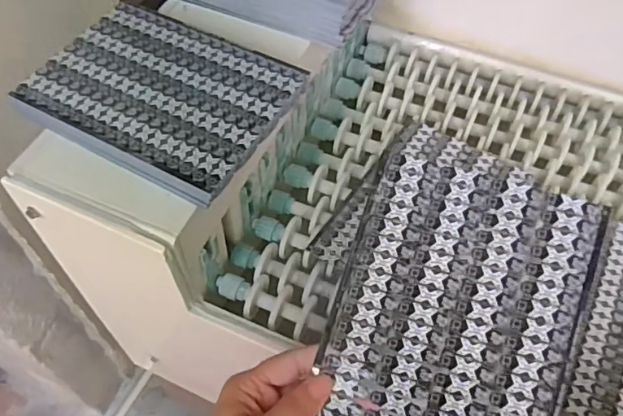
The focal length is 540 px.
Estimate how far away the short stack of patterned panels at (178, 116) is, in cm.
43.0
